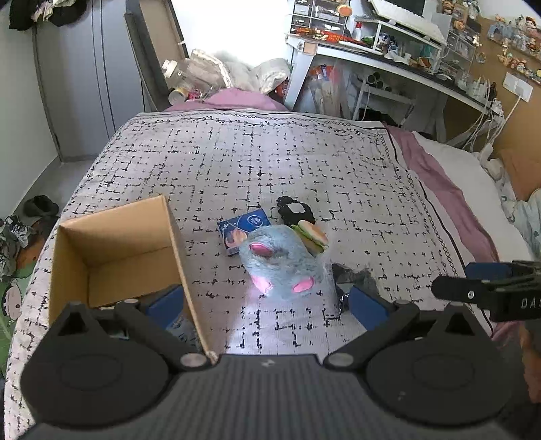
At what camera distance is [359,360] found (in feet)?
0.193

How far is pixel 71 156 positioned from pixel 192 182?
4.688 feet

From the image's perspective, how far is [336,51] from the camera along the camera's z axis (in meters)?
0.588

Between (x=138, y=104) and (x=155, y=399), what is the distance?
140.2cm

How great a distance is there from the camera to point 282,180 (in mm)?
467

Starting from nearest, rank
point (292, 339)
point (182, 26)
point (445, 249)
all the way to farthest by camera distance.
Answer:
point (292, 339)
point (445, 249)
point (182, 26)

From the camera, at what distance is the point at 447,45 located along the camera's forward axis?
0.720 m

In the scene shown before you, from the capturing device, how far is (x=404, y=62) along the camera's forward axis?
2.282 feet

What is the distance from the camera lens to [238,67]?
844mm

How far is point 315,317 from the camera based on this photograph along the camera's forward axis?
29.1 centimetres

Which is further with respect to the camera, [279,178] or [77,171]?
[77,171]

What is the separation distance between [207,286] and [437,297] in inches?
10.48

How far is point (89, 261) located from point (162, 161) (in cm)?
27.4

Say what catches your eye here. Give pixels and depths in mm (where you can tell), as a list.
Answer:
- cartoon mat (12, 302)
- open cardboard box (112, 250): 300 mm
- cluttered white desk (389, 68): 619 mm
- patterned bedspread (271, 162): 509 mm
- blue packet (242, 230)
- black plush (296, 211): 378 mm

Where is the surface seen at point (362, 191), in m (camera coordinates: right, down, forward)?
(0.183, -0.066, 0.461)

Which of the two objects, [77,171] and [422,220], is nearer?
[422,220]

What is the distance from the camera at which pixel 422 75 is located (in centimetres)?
65.1

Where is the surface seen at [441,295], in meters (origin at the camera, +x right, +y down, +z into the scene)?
(0.135, 0.055, 0.157)
